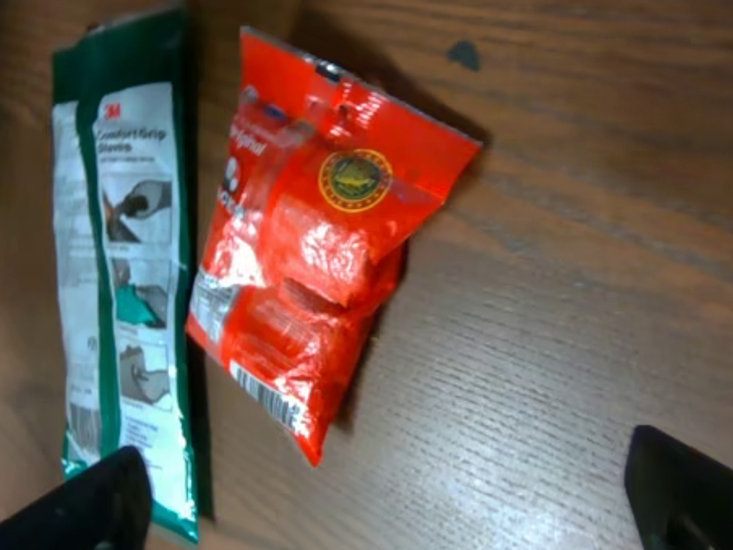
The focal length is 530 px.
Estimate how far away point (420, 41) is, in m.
0.217
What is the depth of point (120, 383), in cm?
32.1
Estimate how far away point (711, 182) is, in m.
0.171
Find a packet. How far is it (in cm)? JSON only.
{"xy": [344, 164], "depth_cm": 20.9}
